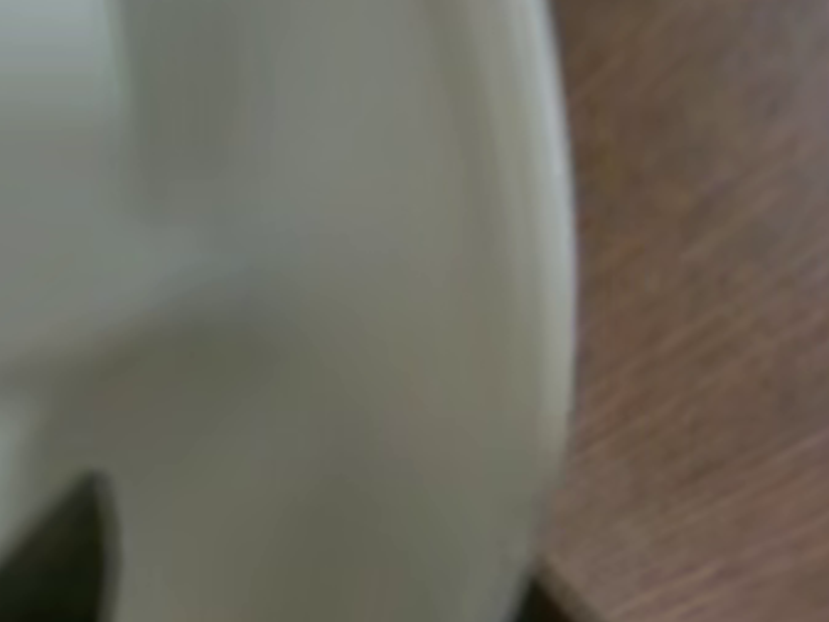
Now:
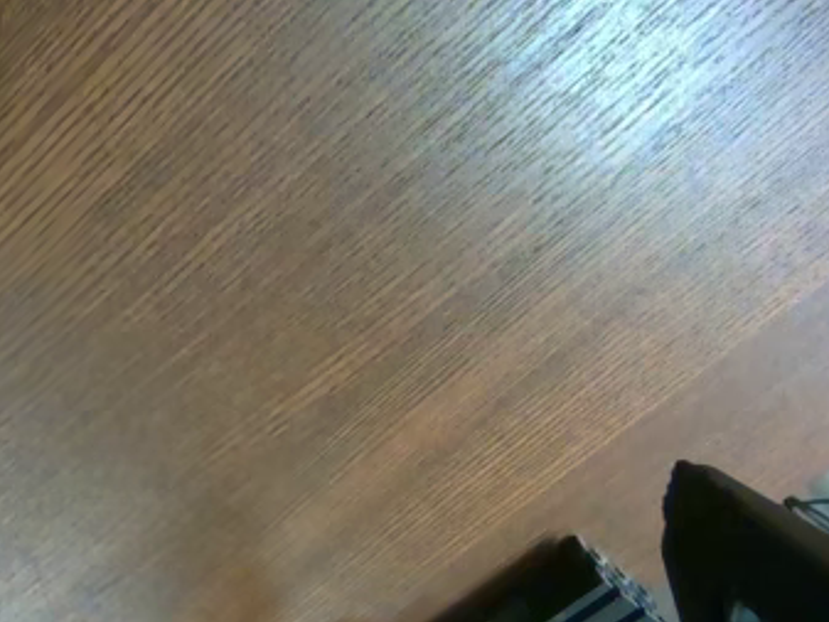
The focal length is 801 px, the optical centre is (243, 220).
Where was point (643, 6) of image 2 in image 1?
out of view
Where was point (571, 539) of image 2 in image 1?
out of view
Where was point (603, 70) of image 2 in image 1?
out of view
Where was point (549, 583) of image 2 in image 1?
out of view
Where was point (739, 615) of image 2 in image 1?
on the gripper
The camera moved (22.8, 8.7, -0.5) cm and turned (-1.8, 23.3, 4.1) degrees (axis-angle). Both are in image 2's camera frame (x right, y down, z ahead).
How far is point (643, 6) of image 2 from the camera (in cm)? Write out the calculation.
Match in image 1: out of view, so can't triangulate
Depth: about 19.0 cm
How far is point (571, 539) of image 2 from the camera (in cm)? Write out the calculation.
Match in image 1: out of view, so can't triangulate
Depth: about 29.1 cm
